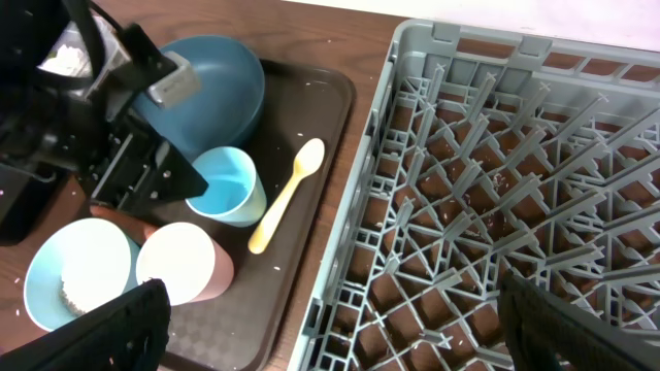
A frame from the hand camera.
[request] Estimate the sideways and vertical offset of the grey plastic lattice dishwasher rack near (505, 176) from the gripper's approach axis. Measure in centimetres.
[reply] right: 20.9, down: 8.5
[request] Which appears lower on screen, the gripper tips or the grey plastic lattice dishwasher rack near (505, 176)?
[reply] The gripper tips
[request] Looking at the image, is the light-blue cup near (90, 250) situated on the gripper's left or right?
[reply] left
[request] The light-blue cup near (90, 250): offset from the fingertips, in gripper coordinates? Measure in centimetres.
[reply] left: 28.2, down: 16.4, forward: 25.0
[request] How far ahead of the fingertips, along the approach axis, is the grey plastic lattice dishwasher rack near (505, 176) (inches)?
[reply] 11.5
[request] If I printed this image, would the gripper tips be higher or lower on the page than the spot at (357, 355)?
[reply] Higher
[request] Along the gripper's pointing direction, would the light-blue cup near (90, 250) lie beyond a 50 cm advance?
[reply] No
